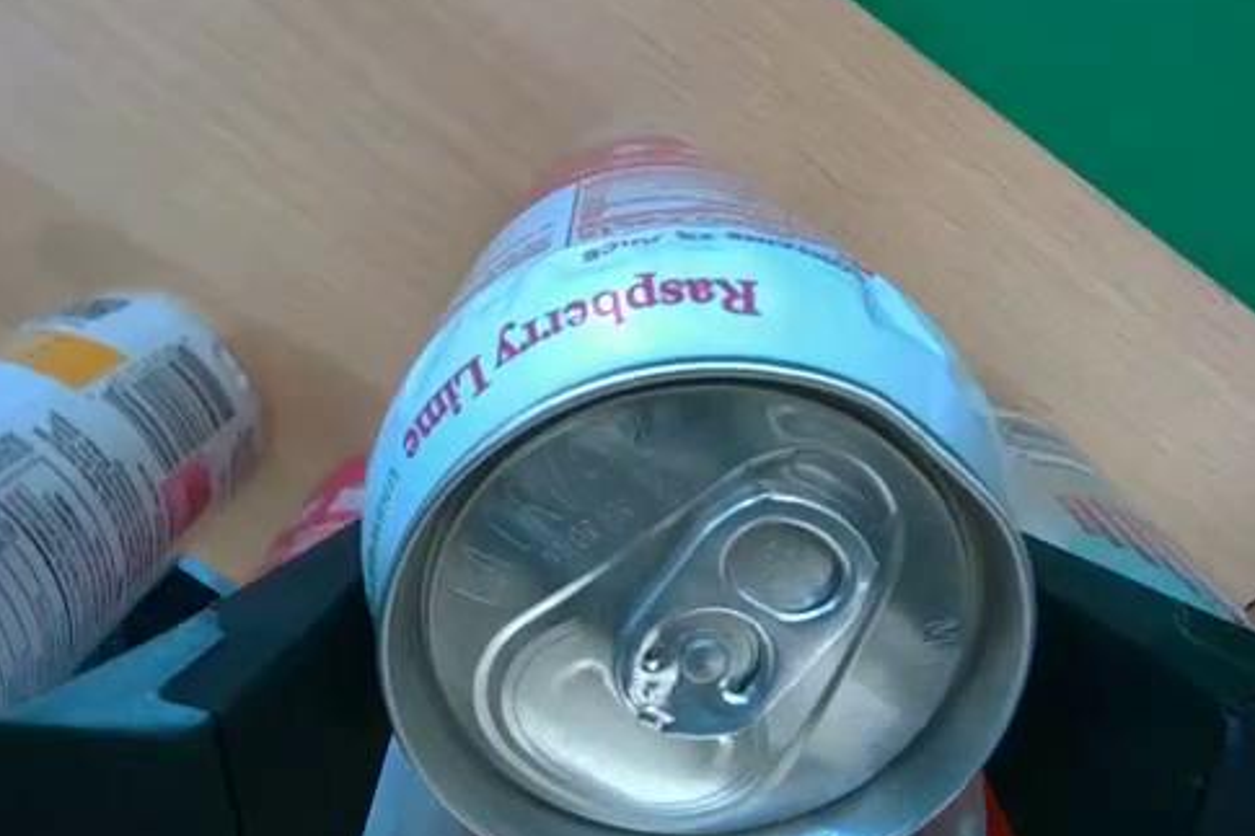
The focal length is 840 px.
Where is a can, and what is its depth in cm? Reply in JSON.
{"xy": [702, 586], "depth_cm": 6.9}
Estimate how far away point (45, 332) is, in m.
0.161
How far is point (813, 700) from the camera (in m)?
0.074
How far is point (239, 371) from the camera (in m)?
0.193
